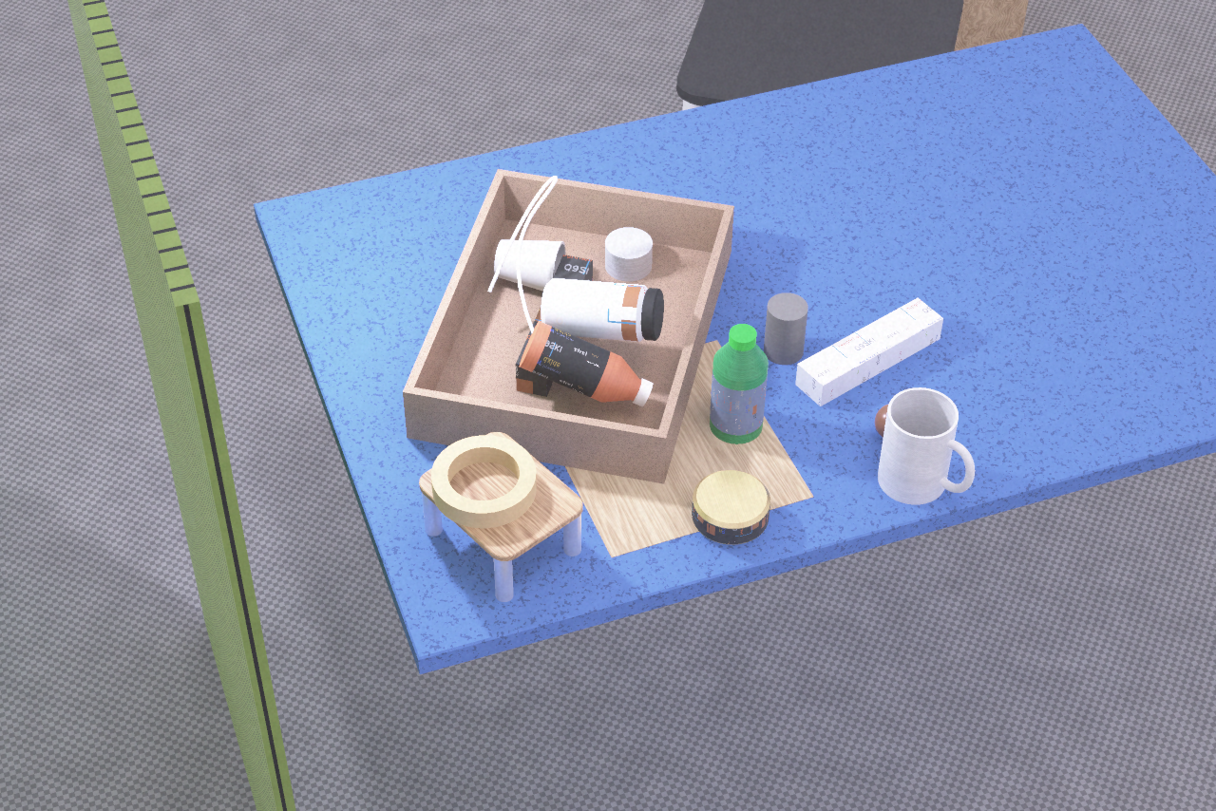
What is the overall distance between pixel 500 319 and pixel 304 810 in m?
0.89

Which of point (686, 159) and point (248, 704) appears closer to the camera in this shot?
point (248, 704)

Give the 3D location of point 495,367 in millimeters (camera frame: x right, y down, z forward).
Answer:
(-132, -44, 2388)

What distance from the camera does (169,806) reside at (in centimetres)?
292.8

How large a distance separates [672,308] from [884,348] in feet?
0.88

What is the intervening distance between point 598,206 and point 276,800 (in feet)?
2.73

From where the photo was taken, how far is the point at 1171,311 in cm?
246.9

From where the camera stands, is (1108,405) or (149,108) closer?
(1108,405)

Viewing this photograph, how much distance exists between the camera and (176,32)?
4232 mm

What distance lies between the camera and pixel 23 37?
421.7cm

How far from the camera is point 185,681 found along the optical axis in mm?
3082

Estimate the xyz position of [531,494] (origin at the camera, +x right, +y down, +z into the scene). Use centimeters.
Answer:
(-8.0, 9.3, 213.2)

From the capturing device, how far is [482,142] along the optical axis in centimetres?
398.6

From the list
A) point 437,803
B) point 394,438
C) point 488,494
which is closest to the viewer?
point 488,494

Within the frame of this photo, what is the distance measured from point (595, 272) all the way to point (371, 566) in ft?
3.02

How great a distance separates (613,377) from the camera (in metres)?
2.28

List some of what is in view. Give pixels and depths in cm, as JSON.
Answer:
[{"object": "cup", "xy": [532, 261], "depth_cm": 243.7}, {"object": "cylinder", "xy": [628, 254], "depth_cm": 247.3}]

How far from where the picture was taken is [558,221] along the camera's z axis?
100.59 inches
